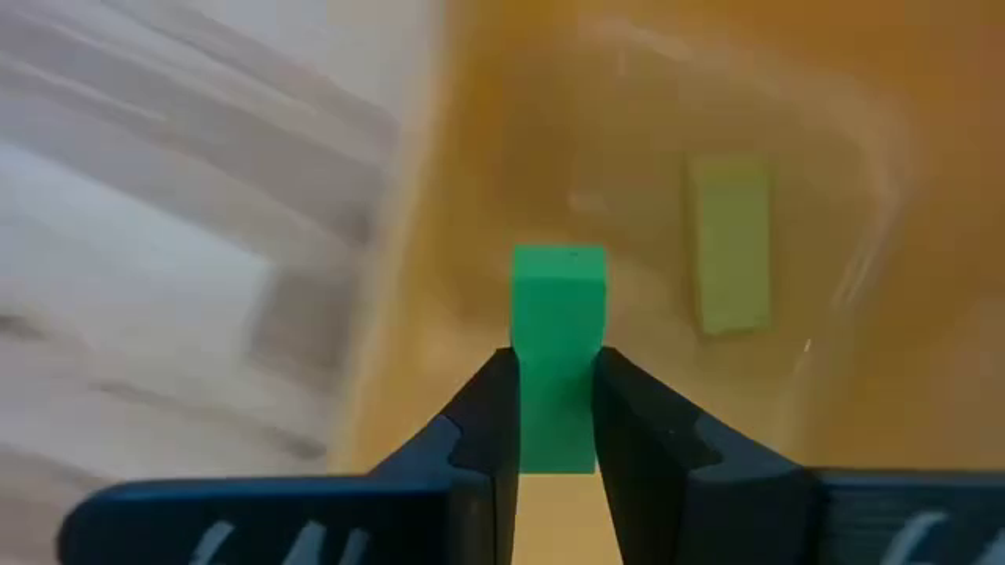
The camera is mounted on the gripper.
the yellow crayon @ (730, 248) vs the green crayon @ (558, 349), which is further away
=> The yellow crayon sits farther back.
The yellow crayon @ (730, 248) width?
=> My estimate is 0.02 meters.
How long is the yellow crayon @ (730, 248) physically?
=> Roughly 0.05 meters.
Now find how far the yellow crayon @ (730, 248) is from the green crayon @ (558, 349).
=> approx 0.07 meters
